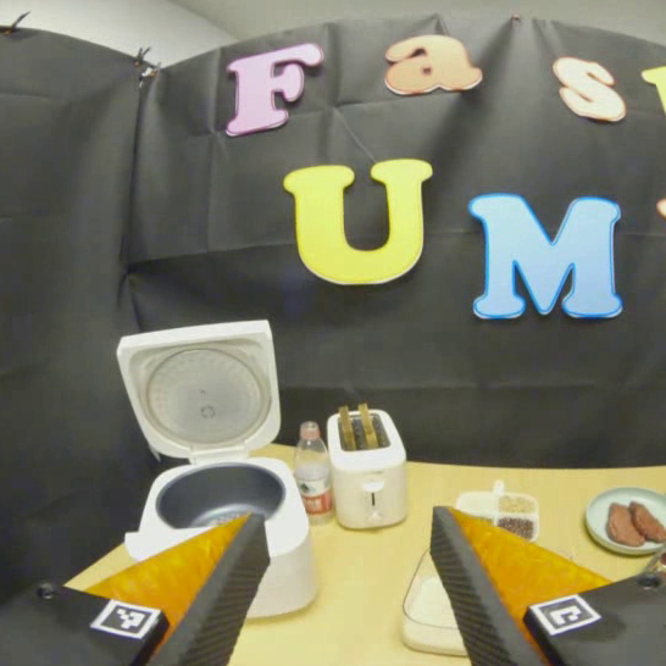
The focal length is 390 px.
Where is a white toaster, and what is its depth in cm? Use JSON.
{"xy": [367, 462], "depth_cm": 63.1}
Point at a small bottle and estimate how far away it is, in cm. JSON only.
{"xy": [312, 470], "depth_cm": 66.2}
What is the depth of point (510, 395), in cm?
88.5
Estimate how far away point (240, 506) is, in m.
0.625
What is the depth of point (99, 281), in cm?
93.1
